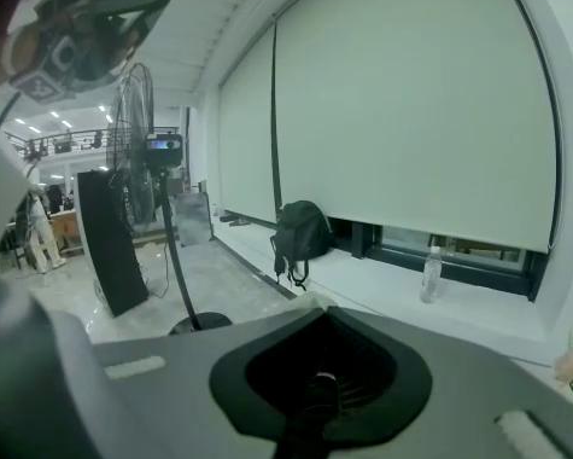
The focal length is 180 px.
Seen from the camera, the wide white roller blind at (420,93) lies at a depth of 51.5 centimetres.
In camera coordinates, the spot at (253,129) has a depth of 175.6 centimetres.
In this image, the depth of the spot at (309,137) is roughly 112.9 centimetres.
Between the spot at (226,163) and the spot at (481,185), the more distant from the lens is the spot at (226,163).
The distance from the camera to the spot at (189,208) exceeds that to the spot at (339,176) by 188.8 centimetres.
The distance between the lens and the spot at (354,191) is 93.0 centimetres.
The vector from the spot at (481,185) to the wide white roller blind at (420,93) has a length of 46.8 centimetres.
